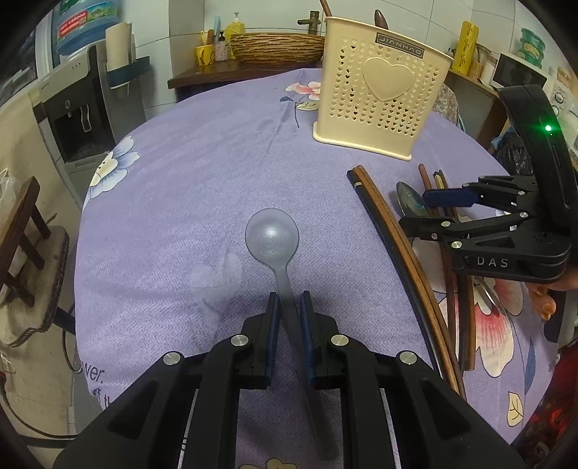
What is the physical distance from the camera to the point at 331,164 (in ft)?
0.71

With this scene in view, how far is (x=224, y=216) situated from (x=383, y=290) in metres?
0.13

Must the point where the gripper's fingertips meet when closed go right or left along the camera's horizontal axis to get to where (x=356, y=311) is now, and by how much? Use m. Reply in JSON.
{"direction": "right", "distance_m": 0.042}

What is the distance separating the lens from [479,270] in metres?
0.09

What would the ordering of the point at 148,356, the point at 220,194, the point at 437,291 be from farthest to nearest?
1. the point at 220,194
2. the point at 437,291
3. the point at 148,356

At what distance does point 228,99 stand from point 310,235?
1.045 feet

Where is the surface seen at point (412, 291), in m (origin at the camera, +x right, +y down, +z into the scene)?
(0.085, 0.034, 0.134)

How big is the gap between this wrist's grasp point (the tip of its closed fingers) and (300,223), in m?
0.06

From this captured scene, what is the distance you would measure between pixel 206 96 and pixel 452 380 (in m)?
0.51

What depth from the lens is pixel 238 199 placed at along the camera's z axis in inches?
6.94

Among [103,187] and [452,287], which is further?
[103,187]

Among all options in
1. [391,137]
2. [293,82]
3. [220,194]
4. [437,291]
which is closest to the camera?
[437,291]

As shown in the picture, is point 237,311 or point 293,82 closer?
point 237,311

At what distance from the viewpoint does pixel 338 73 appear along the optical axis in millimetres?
173

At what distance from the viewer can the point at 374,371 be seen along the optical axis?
0.204ft

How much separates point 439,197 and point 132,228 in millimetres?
277

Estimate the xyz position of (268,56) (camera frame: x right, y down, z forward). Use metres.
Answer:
(-0.072, -0.634, 0.561)

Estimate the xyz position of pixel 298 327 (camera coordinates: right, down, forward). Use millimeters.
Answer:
(5, 49, 120)

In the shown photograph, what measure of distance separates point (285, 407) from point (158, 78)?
3.281 ft

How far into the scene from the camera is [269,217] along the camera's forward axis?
16.0 cm

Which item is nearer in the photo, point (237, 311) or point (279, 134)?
point (237, 311)

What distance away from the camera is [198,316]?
118mm

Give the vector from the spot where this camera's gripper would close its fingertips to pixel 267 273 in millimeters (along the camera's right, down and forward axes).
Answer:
(-14, -15, 9)

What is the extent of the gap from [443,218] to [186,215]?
0.19 meters

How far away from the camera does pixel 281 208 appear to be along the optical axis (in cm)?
17.3

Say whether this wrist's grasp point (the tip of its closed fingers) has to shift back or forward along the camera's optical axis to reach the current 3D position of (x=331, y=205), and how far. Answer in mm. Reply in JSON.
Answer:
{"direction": "forward", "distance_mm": 50}

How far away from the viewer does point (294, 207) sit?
17.5 cm
